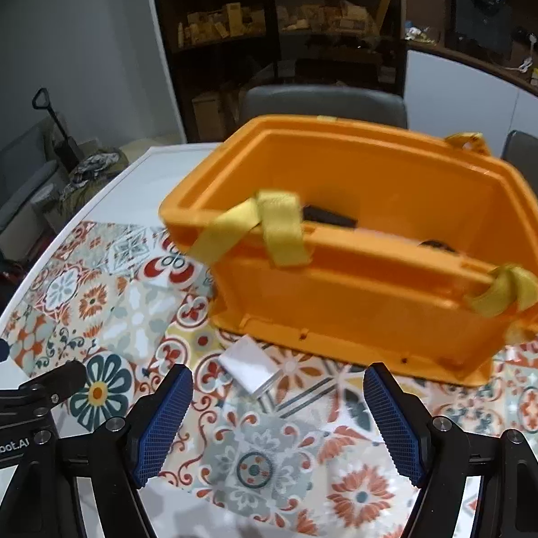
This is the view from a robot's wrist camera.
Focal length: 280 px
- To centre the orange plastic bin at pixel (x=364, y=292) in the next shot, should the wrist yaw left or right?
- right
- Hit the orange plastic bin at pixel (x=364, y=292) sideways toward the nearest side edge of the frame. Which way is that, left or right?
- right
